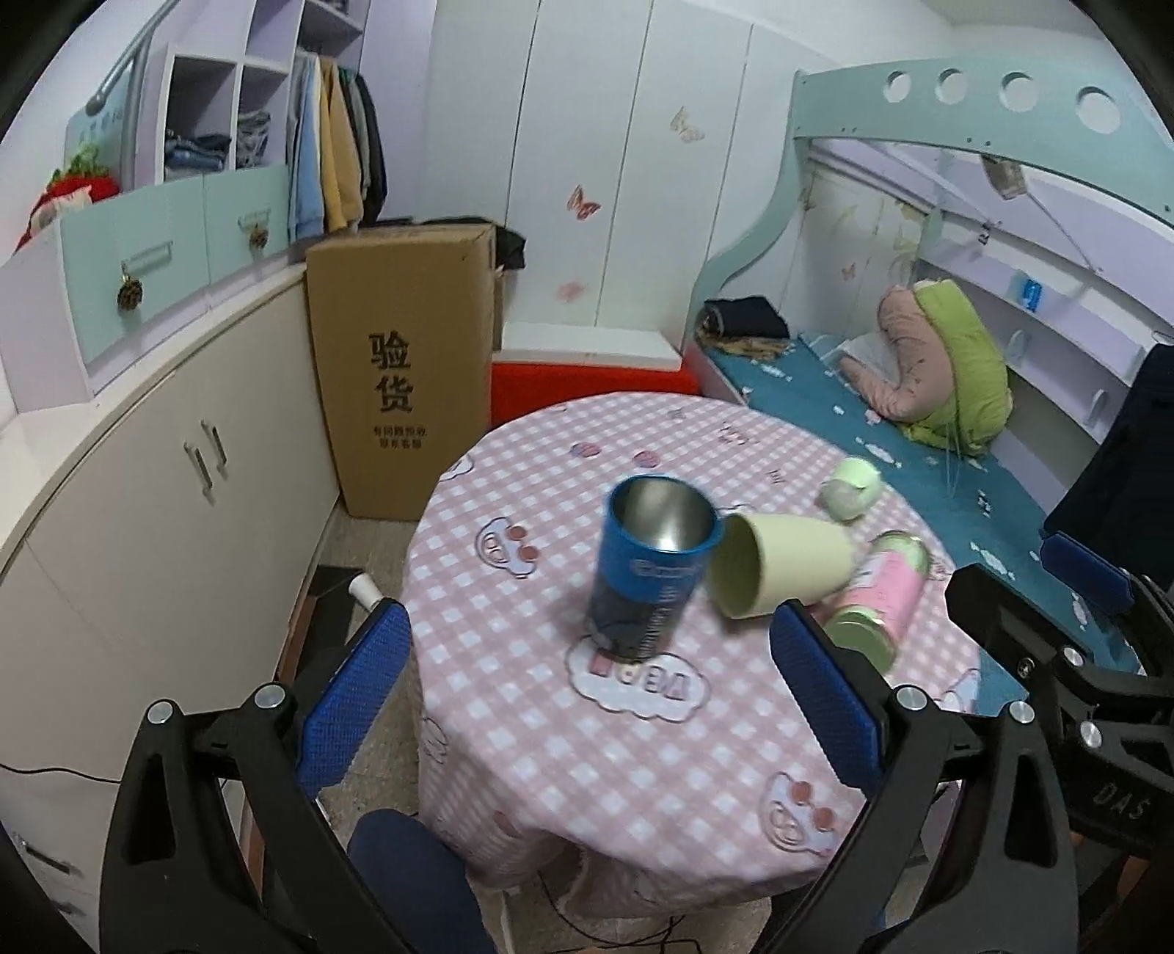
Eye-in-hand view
### check: width of the cup located at (x=662, y=531) < 0.03 meters? Format: JSON
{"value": false}

### Which object, the cardboard box located at (x=401, y=303) or the cup located at (x=662, y=531), has more distance to the camera? Format: JSON
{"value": "cardboard box"}

